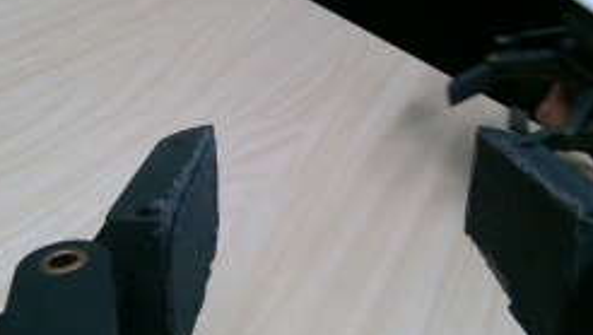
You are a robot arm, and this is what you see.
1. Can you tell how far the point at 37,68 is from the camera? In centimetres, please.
35.4cm
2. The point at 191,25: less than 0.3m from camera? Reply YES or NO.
NO
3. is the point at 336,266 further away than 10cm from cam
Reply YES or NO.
YES
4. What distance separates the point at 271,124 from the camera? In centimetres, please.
39.3cm
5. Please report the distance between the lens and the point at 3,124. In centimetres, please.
31.1cm
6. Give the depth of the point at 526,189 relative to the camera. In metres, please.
0.082m
